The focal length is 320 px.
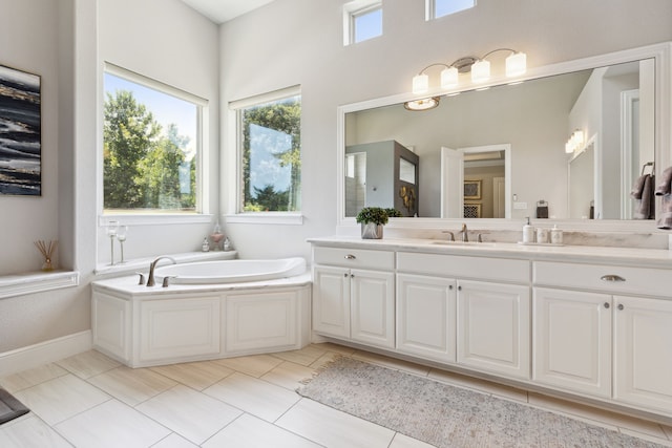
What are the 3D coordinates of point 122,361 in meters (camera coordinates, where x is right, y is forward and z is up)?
(-1.51, 2.25, -0.97)

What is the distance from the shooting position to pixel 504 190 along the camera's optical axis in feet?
7.77

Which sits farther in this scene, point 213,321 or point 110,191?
point 110,191

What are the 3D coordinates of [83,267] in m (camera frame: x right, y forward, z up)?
(-1.96, 2.47, -0.33)

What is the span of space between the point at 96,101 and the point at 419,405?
126 inches

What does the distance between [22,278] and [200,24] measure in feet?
10.0

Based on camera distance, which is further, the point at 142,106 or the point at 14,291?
the point at 142,106

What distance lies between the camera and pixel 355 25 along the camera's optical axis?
10.0 feet

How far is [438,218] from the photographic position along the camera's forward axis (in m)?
2.60

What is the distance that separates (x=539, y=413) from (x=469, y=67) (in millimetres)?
2346

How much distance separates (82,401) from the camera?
71.1 inches

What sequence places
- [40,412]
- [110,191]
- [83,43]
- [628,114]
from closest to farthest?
[40,412] → [628,114] → [83,43] → [110,191]

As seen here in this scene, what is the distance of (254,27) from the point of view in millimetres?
3543

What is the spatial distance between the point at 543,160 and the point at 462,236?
30.1 inches

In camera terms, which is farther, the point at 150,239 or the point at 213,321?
the point at 150,239

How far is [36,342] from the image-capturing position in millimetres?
2242

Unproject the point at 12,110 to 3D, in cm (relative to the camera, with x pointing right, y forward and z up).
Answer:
(-232, 228, 81)

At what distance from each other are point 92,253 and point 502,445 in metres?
3.00

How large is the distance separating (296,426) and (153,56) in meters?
3.51

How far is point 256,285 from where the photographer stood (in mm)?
2398

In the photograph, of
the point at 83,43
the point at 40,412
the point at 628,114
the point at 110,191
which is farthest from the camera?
the point at 110,191

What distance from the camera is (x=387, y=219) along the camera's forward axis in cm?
269

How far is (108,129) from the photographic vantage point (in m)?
2.89
